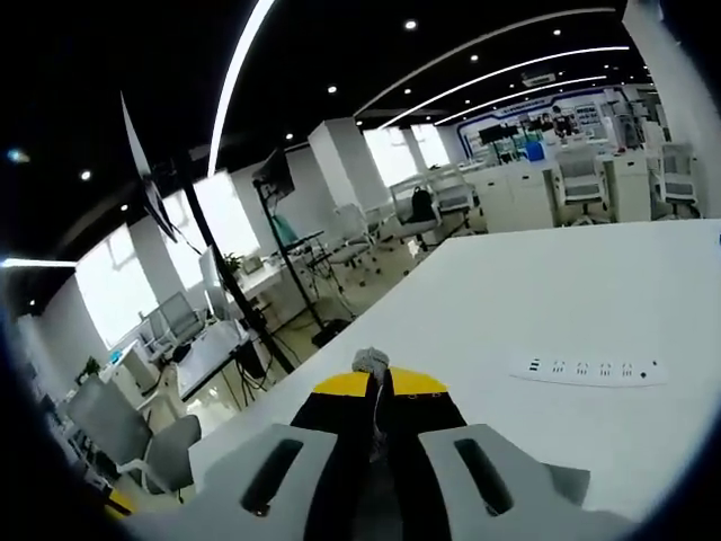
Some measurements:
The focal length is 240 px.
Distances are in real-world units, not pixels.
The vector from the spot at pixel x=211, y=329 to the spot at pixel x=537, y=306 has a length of 98.3 centimetres.
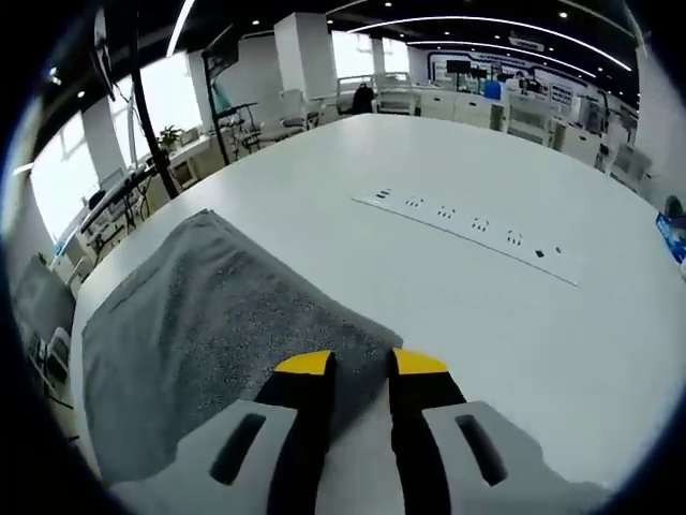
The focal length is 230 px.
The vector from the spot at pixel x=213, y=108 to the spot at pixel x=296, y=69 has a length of 283.0 centimetres.
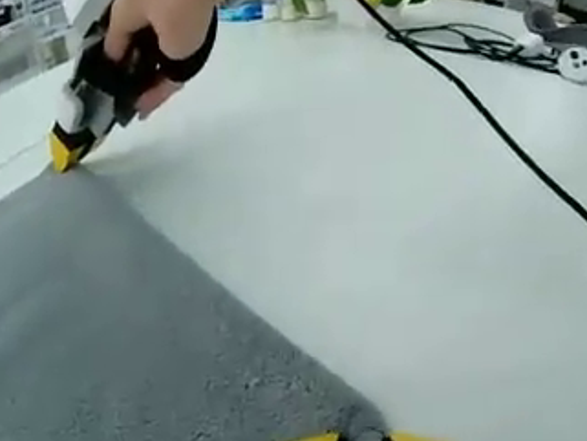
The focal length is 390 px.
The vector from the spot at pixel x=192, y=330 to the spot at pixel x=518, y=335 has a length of 14.3 centimetres.
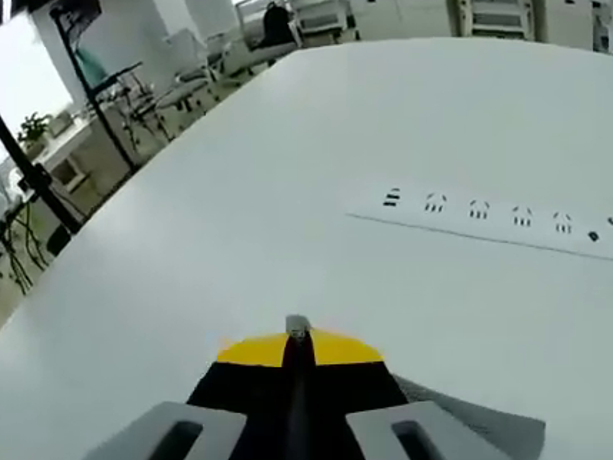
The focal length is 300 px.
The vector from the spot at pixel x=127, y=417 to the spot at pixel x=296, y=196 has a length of 28.5 centimetres.
